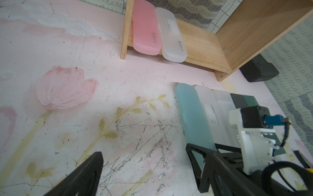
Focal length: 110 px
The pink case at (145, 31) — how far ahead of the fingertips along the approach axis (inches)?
10.7in
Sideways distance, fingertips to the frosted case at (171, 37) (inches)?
Right: 2.1in
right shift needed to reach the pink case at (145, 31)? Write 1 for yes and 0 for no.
0
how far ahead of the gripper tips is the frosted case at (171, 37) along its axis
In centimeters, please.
30.2cm
